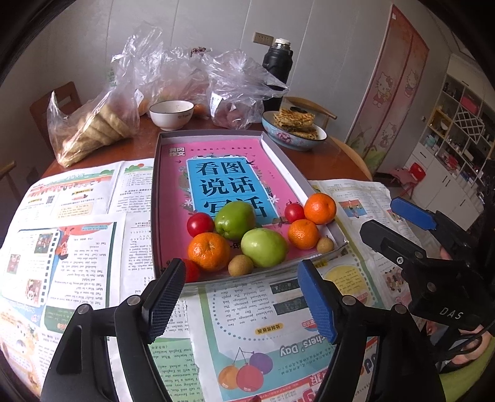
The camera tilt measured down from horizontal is 42 deg.
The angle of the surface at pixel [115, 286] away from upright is 90 deg.
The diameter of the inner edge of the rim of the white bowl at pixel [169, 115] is 10.9 cm.
